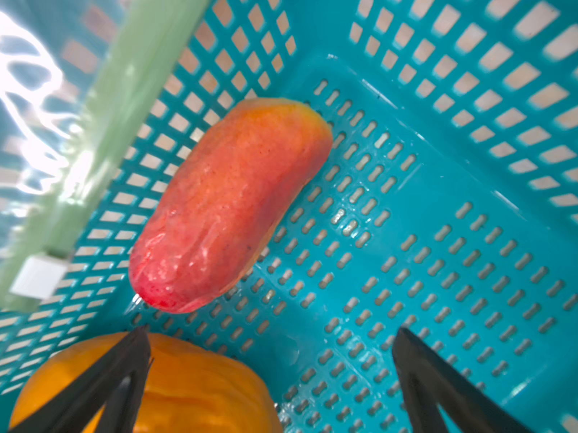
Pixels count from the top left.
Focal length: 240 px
closer: point (150, 416) or point (560, 253): Point (150, 416).
estimated depth of point (262, 152): 103 mm.
camera depth of point (510, 128): 106 mm.
